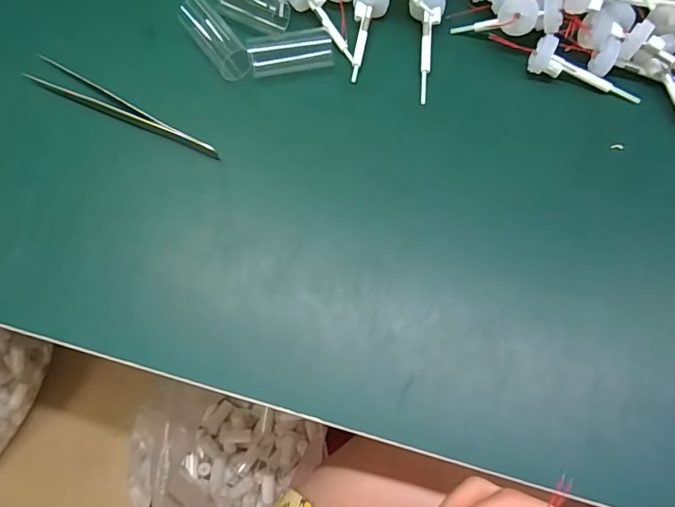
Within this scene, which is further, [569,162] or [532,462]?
[569,162]

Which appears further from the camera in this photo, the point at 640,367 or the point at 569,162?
the point at 569,162

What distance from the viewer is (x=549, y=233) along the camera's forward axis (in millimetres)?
249

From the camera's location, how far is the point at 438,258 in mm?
245

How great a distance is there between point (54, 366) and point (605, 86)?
3.444ft

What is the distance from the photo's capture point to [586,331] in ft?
0.757

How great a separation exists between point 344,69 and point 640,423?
0.799 feet

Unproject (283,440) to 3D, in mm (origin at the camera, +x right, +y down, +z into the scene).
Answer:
(-87, 307, 780)

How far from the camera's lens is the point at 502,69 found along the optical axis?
27.7 cm

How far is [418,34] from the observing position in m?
0.283

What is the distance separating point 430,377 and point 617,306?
0.102 metres

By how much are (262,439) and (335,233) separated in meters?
0.630

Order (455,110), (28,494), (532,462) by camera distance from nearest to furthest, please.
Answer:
(532,462) → (455,110) → (28,494)

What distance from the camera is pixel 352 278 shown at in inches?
9.70

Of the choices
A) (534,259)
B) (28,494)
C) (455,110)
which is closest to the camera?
(534,259)

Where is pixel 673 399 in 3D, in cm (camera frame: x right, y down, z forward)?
(16.0, 6.9, 22.0)

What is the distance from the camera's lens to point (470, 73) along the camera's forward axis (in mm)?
277

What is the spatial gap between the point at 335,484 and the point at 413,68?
0.307 meters

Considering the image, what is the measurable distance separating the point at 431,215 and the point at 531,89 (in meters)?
0.099

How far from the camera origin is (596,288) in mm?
238

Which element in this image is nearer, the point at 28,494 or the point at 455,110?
the point at 455,110

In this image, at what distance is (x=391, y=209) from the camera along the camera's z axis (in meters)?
0.256

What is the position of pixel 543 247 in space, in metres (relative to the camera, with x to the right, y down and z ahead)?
(0.108, -0.003, 0.247)
